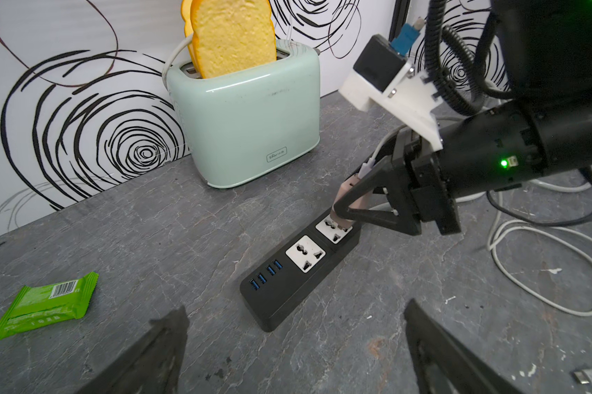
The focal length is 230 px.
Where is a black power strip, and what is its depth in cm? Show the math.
Location: (294, 268)
Edge pixels: (280, 246), (318, 284)
Apparent size = sqrt((318 - 280)**2 + (284 - 246)**2) = 54 px
Physical size ~ 5.7 cm
Distance from the camera = focal length * physical size / apparent size = 230 * 5.7 / 54 = 24.3 cm
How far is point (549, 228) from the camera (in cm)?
30.9
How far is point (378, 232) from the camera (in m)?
0.318
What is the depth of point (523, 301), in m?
0.248
